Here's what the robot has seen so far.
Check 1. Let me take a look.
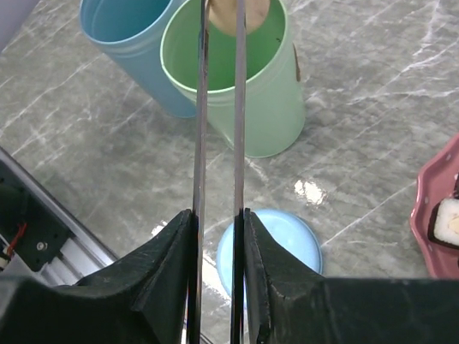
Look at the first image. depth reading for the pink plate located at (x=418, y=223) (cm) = 31.1
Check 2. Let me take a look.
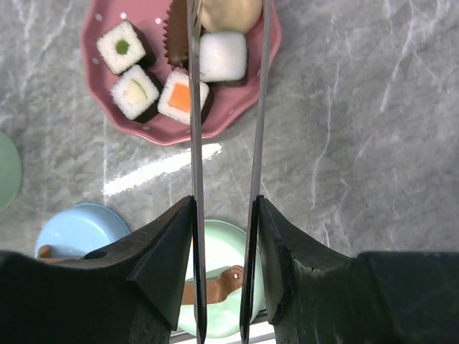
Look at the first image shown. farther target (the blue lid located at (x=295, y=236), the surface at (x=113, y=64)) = surface at (x=113, y=64)
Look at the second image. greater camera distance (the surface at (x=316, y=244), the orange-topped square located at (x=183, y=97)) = orange-topped square located at (x=183, y=97)
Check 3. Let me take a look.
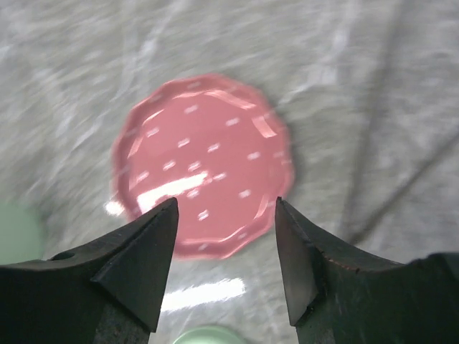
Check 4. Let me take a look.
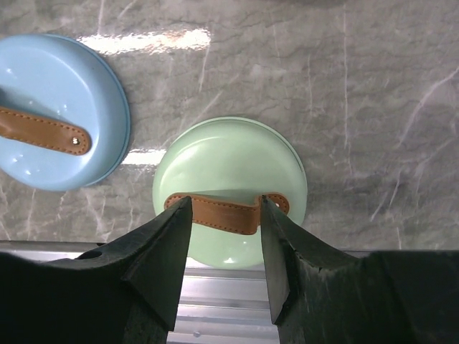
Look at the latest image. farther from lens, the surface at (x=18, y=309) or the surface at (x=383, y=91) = surface at (x=383, y=91)
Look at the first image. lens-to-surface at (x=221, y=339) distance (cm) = 35.1
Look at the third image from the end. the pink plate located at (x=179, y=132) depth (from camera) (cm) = 27.1
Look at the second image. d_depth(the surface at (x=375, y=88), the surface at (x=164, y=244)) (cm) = 15.6
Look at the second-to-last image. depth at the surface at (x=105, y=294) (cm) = 7.0
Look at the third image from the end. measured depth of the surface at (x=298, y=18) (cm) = 26.0
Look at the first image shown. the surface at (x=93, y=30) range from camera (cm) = 33.2
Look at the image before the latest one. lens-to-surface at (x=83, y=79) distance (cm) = 35.5
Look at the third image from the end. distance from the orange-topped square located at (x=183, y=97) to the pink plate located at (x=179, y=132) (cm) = 3.7
